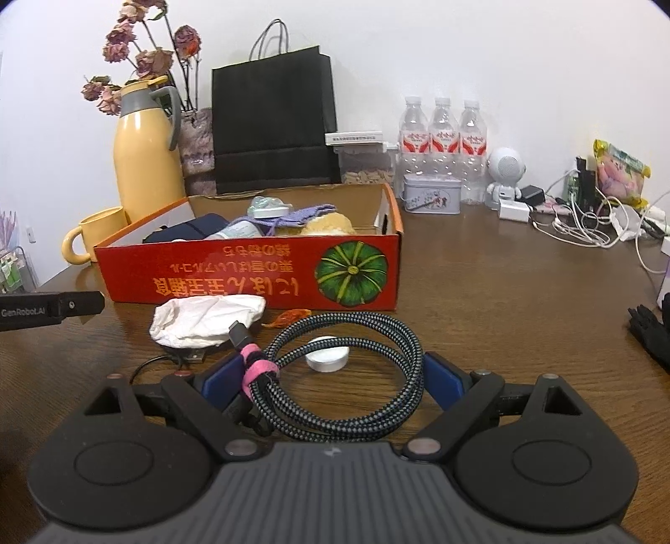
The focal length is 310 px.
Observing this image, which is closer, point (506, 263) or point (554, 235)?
point (506, 263)

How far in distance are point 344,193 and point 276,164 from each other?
0.21m

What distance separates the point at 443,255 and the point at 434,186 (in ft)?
0.69

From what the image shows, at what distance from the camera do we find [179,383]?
0.08 metres

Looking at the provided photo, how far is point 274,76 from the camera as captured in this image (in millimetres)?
508

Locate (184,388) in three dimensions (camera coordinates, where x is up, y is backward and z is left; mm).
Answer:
(-31, -78, 43)

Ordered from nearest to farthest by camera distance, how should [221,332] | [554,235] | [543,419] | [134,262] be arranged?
[543,419] < [221,332] < [134,262] < [554,235]

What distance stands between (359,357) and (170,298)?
204mm

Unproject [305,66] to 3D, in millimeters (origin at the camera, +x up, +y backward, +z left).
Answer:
(397, -482, 54)

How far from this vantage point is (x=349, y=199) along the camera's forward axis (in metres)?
0.45

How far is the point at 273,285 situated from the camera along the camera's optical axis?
26.7 centimetres

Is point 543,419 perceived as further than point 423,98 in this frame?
No

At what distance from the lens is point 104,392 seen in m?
0.07

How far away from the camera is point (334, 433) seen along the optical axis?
0.11 m

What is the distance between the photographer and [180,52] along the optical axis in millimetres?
438

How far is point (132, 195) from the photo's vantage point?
1.573ft

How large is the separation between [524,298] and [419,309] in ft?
0.38

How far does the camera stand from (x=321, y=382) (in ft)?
0.66

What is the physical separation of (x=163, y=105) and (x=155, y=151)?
123 mm

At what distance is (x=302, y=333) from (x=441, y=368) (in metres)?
0.08

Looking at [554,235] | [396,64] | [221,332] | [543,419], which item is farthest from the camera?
[396,64]

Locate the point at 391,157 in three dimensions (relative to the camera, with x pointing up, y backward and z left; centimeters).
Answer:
(22.2, -53.0, -10.4)

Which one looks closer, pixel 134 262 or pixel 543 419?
pixel 543 419
